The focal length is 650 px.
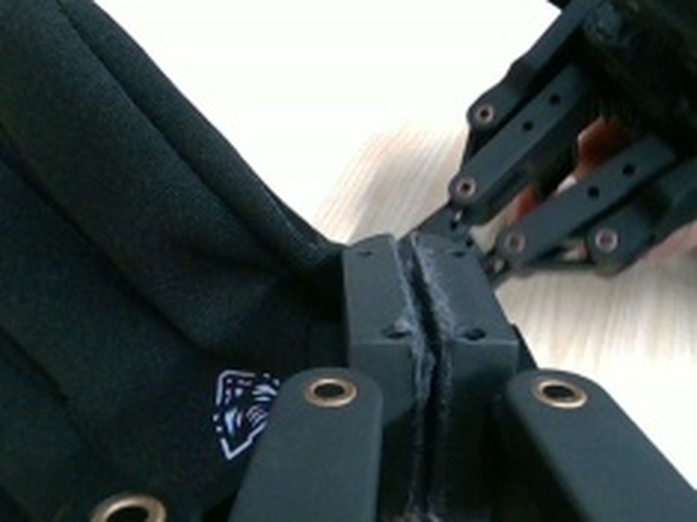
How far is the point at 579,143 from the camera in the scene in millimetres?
197

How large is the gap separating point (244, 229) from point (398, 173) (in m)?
0.09

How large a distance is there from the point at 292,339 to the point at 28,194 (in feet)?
0.25

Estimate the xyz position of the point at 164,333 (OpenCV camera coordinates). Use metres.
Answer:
(-0.047, 0.019, 0.164)

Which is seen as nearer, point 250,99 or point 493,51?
point 250,99

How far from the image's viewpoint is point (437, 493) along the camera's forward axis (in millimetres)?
85

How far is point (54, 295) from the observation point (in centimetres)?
15.5

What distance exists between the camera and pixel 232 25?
10.08 inches

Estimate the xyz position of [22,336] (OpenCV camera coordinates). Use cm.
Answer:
(-7.3, 1.7, 14.4)

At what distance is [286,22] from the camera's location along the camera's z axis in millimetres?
271

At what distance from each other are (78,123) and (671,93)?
0.15 meters

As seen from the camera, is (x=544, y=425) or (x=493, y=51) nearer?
(x=544, y=425)

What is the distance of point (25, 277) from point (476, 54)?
0.24 m

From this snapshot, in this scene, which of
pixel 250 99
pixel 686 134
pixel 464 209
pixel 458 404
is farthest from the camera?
pixel 250 99

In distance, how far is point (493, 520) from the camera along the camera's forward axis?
8.0 centimetres

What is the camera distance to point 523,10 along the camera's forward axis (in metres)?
0.37

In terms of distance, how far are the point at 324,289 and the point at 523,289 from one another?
0.10 metres

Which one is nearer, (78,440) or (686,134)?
(78,440)

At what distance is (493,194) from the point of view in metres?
0.18

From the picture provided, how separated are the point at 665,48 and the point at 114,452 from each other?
165mm

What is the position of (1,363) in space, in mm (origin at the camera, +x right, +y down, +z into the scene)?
(-76, 22, 141)

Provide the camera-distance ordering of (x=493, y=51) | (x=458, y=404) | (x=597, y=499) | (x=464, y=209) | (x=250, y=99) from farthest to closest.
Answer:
(x=493, y=51), (x=250, y=99), (x=464, y=209), (x=458, y=404), (x=597, y=499)

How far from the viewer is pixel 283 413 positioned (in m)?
0.07
